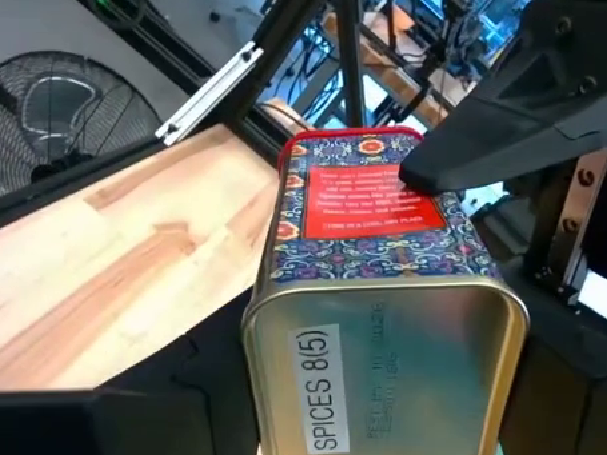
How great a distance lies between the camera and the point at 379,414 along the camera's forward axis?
0.08m

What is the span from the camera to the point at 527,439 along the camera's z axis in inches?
3.07

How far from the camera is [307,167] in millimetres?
113

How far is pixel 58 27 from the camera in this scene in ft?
6.52

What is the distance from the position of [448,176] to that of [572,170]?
8.1 centimetres

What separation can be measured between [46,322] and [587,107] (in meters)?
0.30

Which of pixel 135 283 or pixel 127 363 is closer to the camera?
pixel 127 363

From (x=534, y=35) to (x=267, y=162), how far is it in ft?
1.46

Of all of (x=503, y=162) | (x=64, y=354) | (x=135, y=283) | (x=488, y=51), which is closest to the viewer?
(x=503, y=162)

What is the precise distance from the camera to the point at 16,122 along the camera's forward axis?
3.400ft

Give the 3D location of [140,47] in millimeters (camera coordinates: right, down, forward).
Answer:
(-200, -223, 549)

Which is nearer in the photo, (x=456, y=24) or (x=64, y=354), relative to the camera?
(x=64, y=354)

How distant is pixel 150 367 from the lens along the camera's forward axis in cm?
6.6

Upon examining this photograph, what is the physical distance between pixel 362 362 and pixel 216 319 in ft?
0.09

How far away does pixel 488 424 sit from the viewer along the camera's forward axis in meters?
0.08

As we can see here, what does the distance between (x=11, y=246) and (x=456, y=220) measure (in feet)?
1.00

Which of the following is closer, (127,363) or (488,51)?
(127,363)

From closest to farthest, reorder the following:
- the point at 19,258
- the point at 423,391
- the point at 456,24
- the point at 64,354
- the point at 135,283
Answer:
the point at 423,391 < the point at 64,354 < the point at 19,258 < the point at 135,283 < the point at 456,24

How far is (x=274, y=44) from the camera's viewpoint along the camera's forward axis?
1.603 feet

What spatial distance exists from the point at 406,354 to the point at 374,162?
0.06 metres

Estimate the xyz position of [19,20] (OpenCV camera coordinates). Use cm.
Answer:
(-116.1, -84.8, 185.1)

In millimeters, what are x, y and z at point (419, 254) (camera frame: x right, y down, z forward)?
(21, 5, 76)

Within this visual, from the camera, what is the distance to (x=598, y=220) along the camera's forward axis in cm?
14.6
